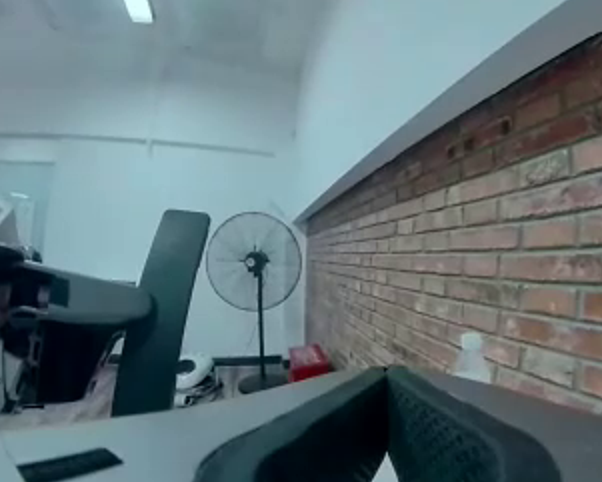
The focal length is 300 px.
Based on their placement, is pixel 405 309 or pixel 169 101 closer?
pixel 405 309

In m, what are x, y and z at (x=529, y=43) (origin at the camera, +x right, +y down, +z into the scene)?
(0.323, -0.301, 0.309)

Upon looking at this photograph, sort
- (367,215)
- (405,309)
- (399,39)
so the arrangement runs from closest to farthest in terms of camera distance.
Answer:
(399,39)
(405,309)
(367,215)

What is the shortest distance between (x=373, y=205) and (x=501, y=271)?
783 mm

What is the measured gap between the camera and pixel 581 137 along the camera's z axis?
0.325 m

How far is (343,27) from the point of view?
54.64 inches

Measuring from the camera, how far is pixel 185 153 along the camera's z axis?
9.971 ft

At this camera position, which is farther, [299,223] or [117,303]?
[299,223]

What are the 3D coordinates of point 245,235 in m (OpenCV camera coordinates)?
(-0.453, -0.046, 2.509)

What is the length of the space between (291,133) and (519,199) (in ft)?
9.653

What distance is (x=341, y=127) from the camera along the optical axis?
4.152 feet

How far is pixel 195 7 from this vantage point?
2.366 meters

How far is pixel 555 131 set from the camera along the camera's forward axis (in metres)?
0.375

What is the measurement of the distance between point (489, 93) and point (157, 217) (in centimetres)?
308.1

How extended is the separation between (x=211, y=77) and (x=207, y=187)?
3.972ft

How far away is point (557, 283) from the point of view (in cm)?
37.7

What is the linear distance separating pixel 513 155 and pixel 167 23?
11.066 ft

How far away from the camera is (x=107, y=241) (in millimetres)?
2927

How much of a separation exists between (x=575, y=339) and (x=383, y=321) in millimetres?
790

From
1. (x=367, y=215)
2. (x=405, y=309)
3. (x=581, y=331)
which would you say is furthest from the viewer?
(x=367, y=215)

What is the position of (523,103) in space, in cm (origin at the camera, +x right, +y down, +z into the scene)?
(41.8, -27.2, 44.3)

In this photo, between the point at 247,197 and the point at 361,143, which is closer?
the point at 361,143

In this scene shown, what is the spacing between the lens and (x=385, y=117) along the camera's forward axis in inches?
31.02
